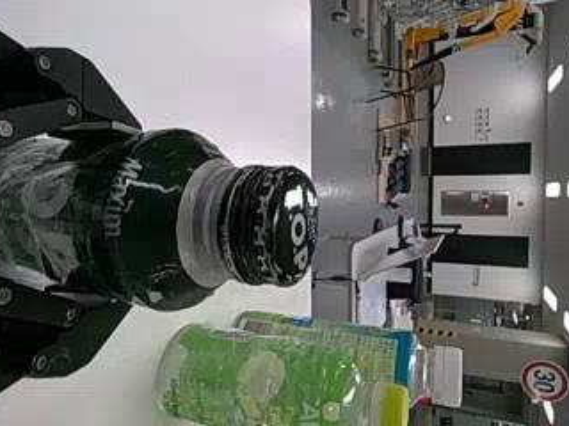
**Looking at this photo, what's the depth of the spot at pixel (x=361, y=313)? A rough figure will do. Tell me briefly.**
That's 112cm.

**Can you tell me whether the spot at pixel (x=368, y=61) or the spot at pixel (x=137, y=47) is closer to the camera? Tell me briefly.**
The spot at pixel (x=137, y=47).

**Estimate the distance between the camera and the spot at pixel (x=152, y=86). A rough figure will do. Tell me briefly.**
24cm, roughly.

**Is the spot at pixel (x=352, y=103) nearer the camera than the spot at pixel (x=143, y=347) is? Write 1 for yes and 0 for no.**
0

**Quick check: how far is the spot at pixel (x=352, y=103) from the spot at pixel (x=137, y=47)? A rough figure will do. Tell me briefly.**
Estimated: 369cm.

